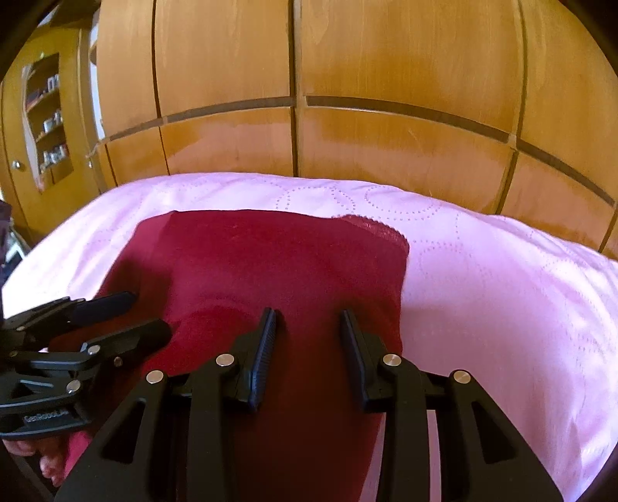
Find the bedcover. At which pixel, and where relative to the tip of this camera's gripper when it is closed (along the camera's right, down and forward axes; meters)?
[502,290], offset (0.207, -0.003, 0.063)

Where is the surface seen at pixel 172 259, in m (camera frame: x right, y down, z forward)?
(-0.099, 0.001, 0.154)

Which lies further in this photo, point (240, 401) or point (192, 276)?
point (192, 276)

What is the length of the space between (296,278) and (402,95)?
1.146 feet

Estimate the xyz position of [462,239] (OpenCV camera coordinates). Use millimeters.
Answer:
(185, -23, 244)

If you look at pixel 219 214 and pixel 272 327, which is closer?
pixel 272 327

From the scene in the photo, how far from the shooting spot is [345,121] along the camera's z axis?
0.36 meters

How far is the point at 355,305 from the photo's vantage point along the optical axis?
135 millimetres

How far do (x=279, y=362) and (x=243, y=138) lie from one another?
46.0 cm

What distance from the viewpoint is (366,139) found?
14.38 inches

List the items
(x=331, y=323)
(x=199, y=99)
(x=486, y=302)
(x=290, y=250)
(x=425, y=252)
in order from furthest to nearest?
(x=199, y=99), (x=425, y=252), (x=486, y=302), (x=290, y=250), (x=331, y=323)

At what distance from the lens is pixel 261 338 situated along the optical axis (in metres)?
0.09

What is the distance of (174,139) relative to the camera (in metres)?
0.48

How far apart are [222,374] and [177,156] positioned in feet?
2.04

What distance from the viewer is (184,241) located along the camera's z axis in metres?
0.17

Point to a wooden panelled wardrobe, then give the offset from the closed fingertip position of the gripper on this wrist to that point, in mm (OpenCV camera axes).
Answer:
(309, 96), offset (0, -317, 215)

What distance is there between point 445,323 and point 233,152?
49.4cm

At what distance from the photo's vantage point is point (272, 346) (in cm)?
10.4

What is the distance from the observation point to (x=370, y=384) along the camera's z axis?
2.78 inches
